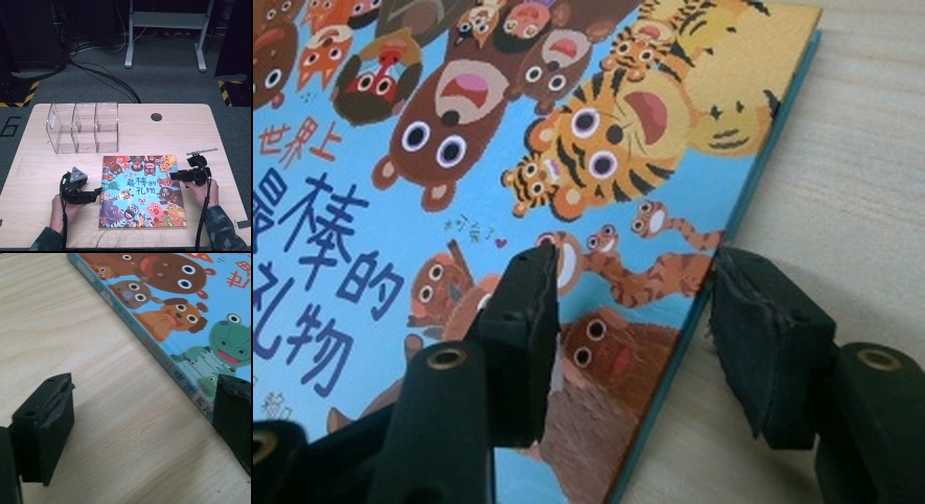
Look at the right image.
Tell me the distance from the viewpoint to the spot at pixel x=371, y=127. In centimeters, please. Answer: Roughly 16.3 cm.
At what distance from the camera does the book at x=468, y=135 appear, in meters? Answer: 0.143 m, roughly.
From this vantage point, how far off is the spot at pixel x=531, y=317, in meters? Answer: Depth: 0.071 m.
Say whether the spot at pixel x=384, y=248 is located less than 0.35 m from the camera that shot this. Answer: Yes.
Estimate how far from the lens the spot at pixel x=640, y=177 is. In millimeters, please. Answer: Around 116 mm.
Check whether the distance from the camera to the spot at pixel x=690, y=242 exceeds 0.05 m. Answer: Yes.
